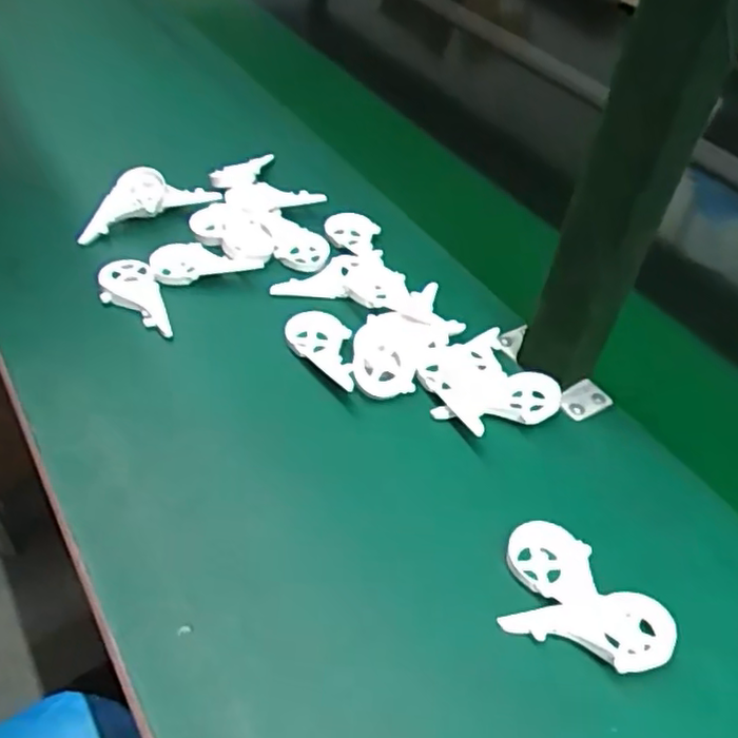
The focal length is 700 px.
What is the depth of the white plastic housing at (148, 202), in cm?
65.0
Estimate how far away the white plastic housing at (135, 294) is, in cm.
57.2
